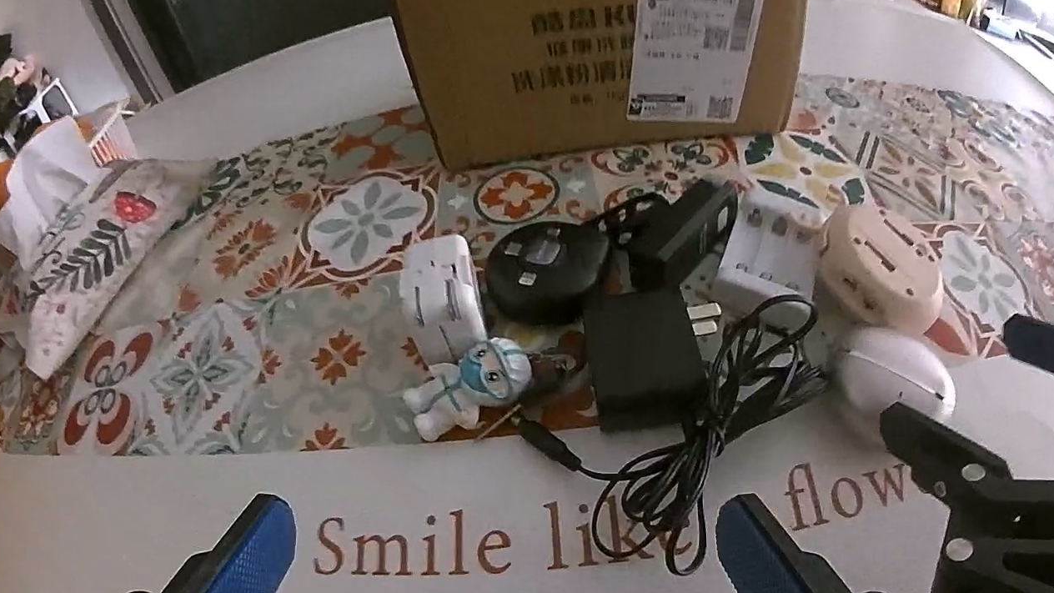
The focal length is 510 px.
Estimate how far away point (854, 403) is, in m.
0.169
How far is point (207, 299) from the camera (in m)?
0.293
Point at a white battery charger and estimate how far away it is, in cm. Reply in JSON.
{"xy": [766, 258], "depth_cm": 22.7}
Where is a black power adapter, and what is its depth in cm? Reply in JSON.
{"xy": [641, 363], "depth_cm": 18.5}
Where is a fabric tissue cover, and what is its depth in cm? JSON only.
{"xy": [87, 254], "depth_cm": 28.7}
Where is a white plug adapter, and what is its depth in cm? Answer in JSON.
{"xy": [441, 292], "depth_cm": 19.8}
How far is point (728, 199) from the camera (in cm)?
23.1
